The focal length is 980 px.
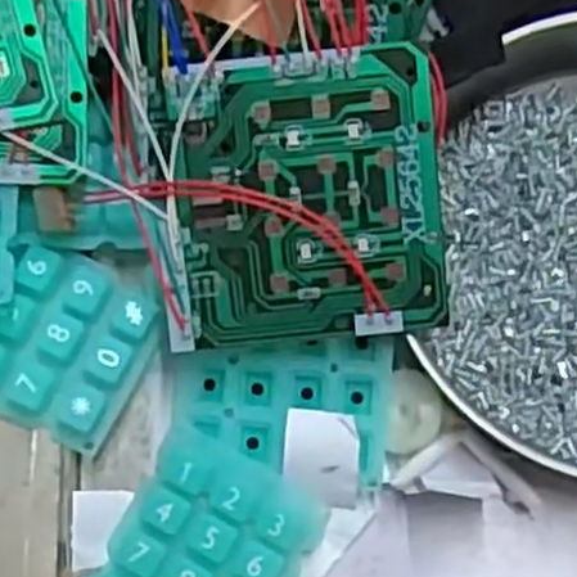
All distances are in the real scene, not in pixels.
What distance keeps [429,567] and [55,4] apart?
18.2 centimetres

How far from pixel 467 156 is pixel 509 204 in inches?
0.77

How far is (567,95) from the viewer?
305 millimetres

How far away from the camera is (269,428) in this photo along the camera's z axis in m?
0.27

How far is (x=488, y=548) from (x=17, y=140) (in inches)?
6.58

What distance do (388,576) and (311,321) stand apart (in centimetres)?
7.4

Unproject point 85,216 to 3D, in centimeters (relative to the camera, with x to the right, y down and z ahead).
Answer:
(-5.6, -1.9, 27.7)

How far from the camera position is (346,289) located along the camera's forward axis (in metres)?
0.26

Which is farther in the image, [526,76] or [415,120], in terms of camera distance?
[526,76]

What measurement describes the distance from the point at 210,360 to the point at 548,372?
0.314 ft

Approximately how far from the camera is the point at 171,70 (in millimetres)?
257

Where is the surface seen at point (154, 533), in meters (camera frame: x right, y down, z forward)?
(-0.036, 0.066, 0.261)

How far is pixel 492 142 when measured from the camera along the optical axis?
0.30m

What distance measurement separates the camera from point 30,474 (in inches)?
10.41

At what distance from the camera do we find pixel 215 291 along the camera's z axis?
10.21 inches

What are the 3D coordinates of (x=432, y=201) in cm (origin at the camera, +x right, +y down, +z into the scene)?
(3.7, -2.2, 25.4)

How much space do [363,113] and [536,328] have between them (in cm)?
7.9

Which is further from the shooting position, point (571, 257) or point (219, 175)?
point (571, 257)

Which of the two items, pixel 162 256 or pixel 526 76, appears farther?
pixel 526 76

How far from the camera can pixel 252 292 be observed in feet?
0.85

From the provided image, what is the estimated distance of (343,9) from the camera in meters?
0.25
